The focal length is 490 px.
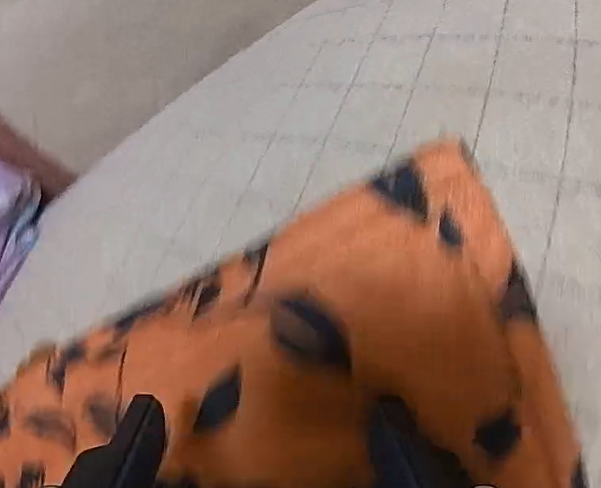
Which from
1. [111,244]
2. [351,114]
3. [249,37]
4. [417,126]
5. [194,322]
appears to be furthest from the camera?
[249,37]

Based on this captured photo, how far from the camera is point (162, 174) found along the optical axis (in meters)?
0.285

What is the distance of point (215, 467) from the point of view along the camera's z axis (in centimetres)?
12.3

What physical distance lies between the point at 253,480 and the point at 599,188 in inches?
5.26

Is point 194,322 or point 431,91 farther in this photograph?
point 431,91

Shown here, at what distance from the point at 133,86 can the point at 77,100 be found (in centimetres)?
4.9

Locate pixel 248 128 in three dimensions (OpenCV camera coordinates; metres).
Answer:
(-0.027, -0.062, 0.255)

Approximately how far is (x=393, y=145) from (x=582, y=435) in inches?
5.02

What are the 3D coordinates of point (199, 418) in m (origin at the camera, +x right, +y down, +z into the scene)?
(-0.029, 0.050, 0.132)

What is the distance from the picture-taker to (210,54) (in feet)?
1.097

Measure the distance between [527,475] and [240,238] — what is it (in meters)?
0.156

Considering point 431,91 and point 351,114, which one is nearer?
point 431,91

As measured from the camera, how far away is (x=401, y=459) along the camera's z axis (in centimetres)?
8.6

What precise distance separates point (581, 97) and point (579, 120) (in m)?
0.011

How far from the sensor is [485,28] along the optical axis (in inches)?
7.58

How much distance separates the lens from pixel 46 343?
26.6 cm

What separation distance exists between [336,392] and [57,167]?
1.181 ft

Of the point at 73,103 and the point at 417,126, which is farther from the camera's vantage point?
the point at 73,103

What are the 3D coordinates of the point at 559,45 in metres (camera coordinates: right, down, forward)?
(0.106, -0.081, 0.164)

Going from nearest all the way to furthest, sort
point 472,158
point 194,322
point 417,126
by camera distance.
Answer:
1. point 194,322
2. point 472,158
3. point 417,126

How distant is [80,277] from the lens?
0.281 meters

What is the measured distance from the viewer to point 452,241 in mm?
104

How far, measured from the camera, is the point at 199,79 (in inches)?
13.60
